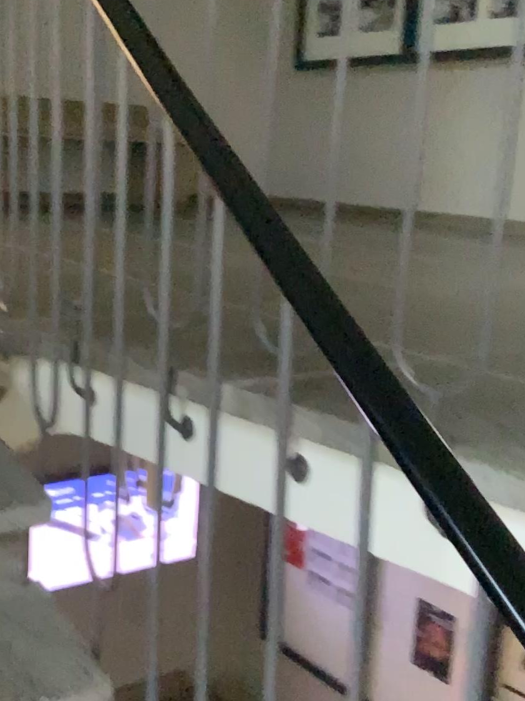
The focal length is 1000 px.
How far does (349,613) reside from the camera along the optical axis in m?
0.91

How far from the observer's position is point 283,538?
1.01 meters

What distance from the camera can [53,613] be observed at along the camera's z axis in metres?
1.55

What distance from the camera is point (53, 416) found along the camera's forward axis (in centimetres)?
197

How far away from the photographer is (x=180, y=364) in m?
2.07

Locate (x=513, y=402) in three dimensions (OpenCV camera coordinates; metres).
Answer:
(0.42, 0.09, 1.72)

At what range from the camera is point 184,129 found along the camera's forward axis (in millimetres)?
1047

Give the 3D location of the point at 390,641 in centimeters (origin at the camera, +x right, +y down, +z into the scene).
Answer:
(11, 25, 88)

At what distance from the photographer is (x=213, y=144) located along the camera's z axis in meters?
1.06

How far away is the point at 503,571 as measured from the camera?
73 centimetres

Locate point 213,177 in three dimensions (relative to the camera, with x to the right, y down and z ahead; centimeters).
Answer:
(-5, -19, 107)

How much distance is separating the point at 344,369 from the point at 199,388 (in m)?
1.09

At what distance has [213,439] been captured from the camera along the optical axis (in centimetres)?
128
